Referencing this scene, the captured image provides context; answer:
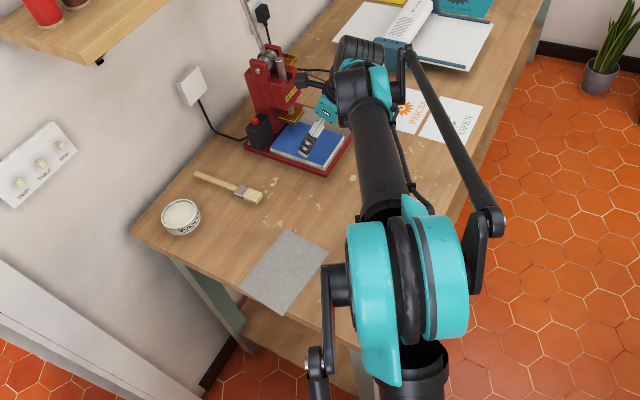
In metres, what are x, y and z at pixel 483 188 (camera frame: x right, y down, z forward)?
(0.137, -0.010, 0.368)

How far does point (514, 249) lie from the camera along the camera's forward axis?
71.49 inches

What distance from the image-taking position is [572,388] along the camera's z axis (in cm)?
148.6

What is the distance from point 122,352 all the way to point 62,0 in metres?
0.847

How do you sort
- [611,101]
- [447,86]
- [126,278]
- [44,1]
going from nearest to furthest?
1. [44,1]
2. [126,278]
3. [447,86]
4. [611,101]

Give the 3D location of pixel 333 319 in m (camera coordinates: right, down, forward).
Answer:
(0.012, 0.103, 0.379)

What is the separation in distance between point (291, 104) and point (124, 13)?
444 mm

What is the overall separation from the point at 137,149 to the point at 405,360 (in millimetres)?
759

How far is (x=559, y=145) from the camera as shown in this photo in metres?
2.111

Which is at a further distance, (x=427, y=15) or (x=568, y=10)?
(x=568, y=10)

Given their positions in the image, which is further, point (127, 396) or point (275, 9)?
point (127, 396)

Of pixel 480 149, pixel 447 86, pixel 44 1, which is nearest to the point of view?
pixel 44 1

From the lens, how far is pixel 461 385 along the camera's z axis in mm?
1533

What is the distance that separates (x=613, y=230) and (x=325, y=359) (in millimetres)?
1909

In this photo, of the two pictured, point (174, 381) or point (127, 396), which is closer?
point (174, 381)

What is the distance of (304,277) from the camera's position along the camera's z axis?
0.871 m

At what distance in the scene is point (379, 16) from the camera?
4.317 feet

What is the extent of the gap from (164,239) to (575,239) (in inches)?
64.21

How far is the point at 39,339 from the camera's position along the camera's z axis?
886mm

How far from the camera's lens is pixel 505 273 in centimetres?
175.8

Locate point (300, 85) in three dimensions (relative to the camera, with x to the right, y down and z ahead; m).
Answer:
(-0.038, -0.223, 0.857)

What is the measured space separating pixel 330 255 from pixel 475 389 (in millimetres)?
975

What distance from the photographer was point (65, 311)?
36.23 inches
